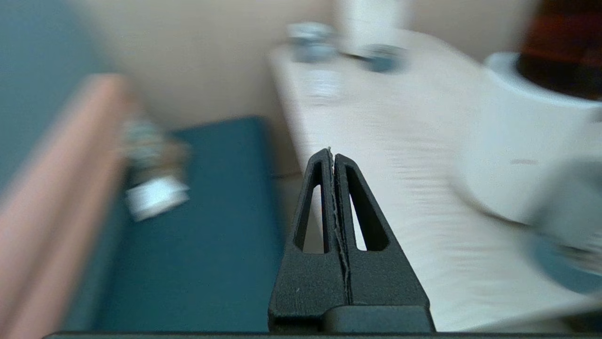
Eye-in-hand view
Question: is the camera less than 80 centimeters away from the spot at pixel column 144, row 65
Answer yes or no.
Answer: No

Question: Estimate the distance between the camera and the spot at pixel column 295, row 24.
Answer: 127.2 centimeters

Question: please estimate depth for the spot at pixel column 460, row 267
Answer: 48.6 centimeters

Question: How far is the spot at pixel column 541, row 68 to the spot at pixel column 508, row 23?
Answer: 128.9 centimeters

